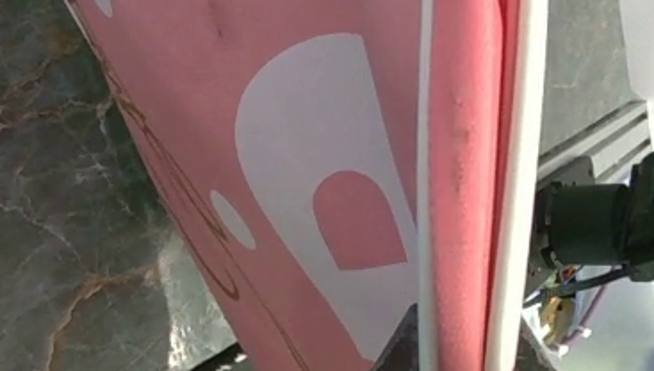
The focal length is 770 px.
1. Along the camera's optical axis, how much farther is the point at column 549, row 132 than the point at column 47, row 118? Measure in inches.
13 inches
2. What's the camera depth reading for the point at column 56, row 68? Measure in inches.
11 inches
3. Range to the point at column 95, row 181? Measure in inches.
12 inches
